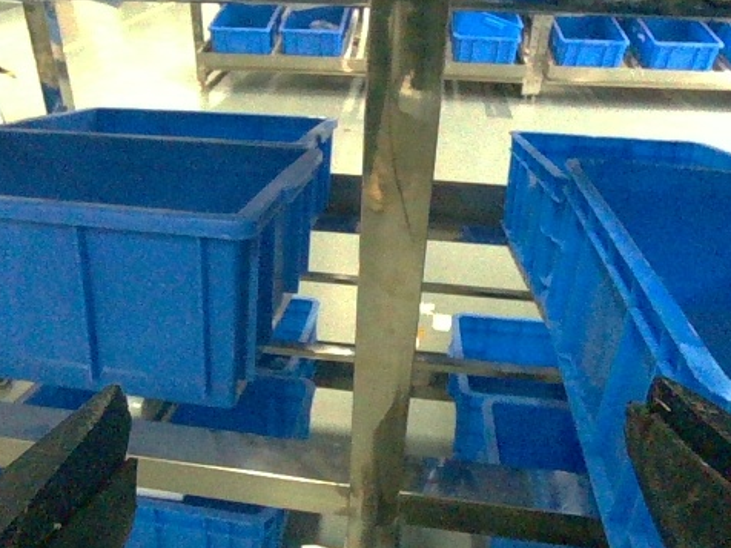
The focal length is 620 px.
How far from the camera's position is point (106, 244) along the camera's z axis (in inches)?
18.58

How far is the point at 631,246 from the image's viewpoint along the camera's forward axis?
17.75 inches

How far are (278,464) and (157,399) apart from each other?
0.13m

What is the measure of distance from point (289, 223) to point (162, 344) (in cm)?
20.0

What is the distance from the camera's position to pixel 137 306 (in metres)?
0.49

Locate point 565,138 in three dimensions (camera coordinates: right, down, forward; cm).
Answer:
(33.3, -22.6, 104.9)

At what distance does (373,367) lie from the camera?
40.4cm

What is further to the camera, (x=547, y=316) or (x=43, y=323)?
(x=547, y=316)

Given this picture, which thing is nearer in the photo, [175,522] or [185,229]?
[185,229]

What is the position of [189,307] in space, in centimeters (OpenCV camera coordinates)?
(-13.9, 2.7, 48.6)

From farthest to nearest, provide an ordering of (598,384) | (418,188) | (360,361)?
(598,384) → (360,361) → (418,188)

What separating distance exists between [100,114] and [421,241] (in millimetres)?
950

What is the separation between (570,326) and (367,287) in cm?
28.5

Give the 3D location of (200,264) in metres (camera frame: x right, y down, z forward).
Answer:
(-0.125, -0.007, 0.466)

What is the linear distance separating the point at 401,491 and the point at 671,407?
401 mm

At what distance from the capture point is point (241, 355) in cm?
51.8

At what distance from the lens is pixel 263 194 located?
52.8cm

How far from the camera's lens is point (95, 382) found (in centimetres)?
52.3

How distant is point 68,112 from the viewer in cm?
102.0

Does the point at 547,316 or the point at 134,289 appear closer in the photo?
the point at 134,289

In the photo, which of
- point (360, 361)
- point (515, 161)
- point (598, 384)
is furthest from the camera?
point (515, 161)

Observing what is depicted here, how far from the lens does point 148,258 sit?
472 mm

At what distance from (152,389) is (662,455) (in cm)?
48.6
